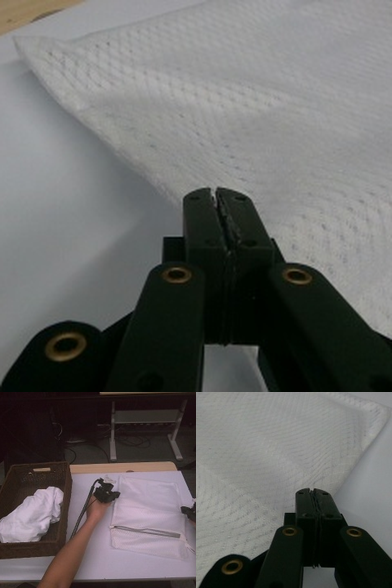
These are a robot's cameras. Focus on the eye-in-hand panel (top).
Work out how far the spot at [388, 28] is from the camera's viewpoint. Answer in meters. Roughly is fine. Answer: Its depth is about 0.26 m.
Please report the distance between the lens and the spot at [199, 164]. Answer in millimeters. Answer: Maybe 165 mm.
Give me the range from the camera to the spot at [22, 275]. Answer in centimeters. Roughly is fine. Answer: 13 cm.
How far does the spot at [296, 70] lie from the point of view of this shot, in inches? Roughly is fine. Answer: 8 in.
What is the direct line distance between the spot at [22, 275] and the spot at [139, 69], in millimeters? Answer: It's about 121 mm.
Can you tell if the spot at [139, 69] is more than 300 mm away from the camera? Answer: No
